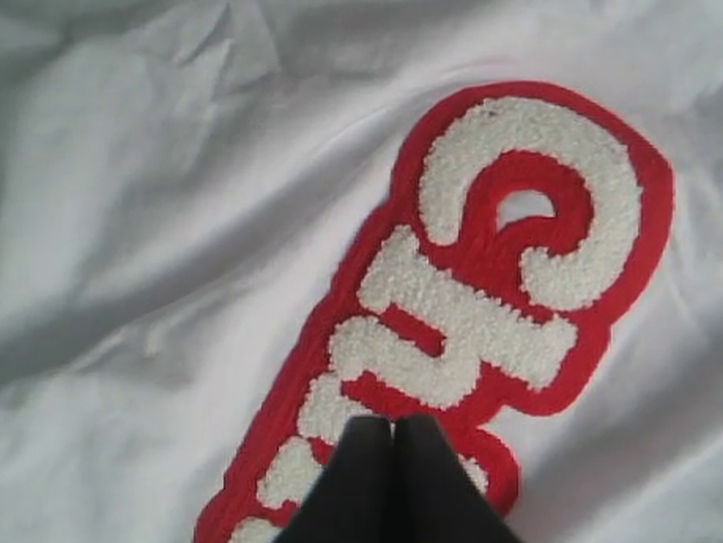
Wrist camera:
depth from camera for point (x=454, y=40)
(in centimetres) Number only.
26.2
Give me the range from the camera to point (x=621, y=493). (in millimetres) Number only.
248
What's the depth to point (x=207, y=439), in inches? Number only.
9.8
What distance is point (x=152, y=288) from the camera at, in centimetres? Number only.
24.8
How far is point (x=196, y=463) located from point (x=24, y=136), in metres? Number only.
0.120
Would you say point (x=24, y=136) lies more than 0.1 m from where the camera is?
Yes
